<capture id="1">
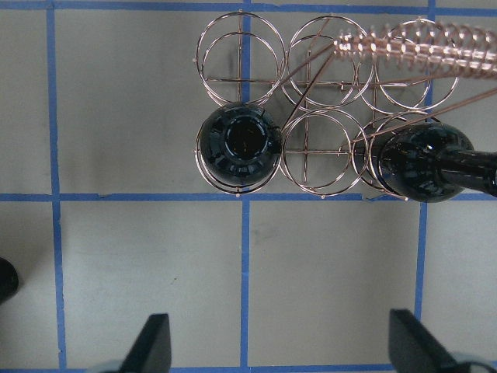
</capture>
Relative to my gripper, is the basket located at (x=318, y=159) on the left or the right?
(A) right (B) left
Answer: A
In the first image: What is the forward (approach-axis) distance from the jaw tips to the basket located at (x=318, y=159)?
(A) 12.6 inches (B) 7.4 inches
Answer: A
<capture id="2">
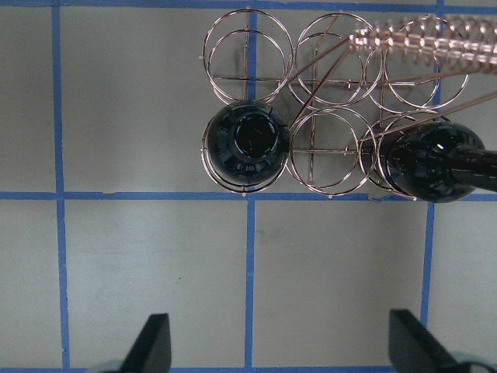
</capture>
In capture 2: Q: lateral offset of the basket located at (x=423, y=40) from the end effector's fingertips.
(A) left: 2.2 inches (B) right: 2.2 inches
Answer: B
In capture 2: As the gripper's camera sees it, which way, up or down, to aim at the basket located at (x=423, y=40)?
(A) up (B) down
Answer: A
